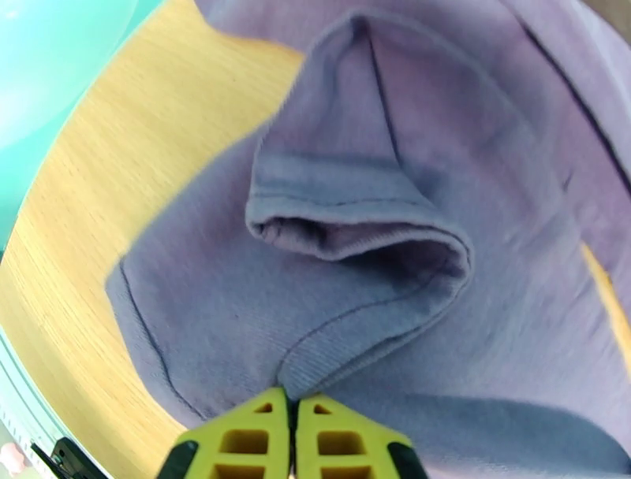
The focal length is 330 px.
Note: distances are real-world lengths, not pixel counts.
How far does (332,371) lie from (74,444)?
253 mm

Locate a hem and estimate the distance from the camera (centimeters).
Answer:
(346,346), 10.3 centimeters

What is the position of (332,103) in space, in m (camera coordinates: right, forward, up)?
(0.016, 0.136, 0.061)

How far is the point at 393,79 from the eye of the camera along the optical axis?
0.139 meters

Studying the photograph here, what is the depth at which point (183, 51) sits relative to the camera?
0.184 metres

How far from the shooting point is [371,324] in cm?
11.0

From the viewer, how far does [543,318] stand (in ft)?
0.433

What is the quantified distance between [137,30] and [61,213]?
15.2 centimetres

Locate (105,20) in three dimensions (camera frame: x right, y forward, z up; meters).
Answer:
(-0.178, 0.211, 0.207)

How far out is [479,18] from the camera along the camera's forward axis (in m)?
0.113

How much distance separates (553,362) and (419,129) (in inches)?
5.77

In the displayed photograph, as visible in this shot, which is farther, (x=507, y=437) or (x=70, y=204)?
(x=70, y=204)

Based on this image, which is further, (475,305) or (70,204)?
(70,204)

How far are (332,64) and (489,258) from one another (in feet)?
0.380

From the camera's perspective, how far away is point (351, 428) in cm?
6.8

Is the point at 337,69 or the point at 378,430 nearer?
the point at 378,430

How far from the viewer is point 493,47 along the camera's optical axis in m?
0.118

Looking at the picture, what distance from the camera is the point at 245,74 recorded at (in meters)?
0.176
